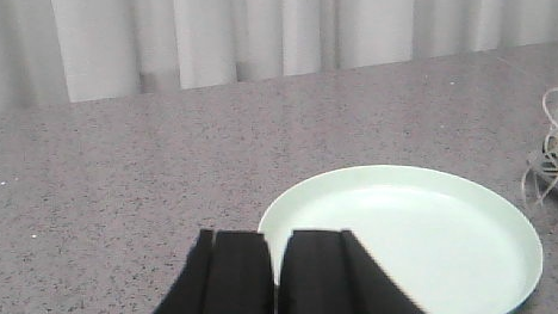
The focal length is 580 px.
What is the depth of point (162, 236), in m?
0.439
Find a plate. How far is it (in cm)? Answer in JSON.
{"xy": [459, 250], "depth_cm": 40.1}
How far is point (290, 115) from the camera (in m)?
0.630
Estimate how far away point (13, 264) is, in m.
0.420
